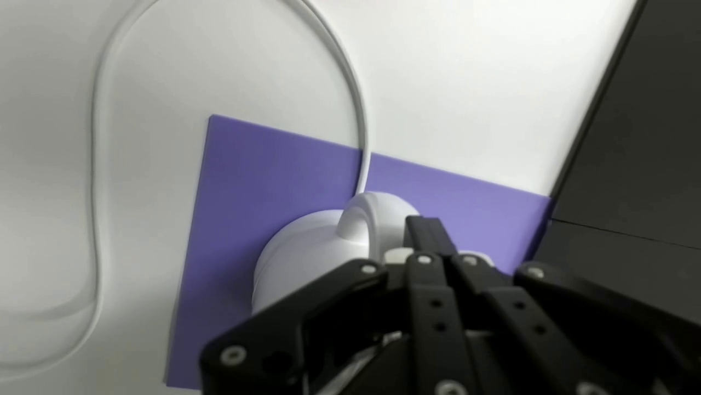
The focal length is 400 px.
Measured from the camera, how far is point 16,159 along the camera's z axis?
287 millimetres

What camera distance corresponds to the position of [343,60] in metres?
0.290

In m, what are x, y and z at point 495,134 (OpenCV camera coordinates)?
(0.116, -0.053, 0.326)

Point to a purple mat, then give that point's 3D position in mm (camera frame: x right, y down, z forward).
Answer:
(235,180), at (-91, -15, 311)

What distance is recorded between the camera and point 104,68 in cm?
27.3

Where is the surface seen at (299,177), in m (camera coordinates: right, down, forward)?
(-0.042, -0.017, 0.317)

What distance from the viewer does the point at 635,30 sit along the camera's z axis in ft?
1.009

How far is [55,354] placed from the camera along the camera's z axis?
344 mm

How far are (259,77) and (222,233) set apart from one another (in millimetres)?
127

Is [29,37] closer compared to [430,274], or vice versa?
[430,274]

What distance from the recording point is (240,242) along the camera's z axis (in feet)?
1.082

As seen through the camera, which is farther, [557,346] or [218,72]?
[218,72]

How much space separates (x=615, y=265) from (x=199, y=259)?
1.241 ft

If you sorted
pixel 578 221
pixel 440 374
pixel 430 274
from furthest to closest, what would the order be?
pixel 578 221 > pixel 430 274 > pixel 440 374

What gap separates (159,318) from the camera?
346 millimetres

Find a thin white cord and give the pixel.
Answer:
(363,136)

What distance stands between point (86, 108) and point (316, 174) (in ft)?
0.549

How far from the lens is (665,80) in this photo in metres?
0.323

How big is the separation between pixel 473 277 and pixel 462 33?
233 millimetres
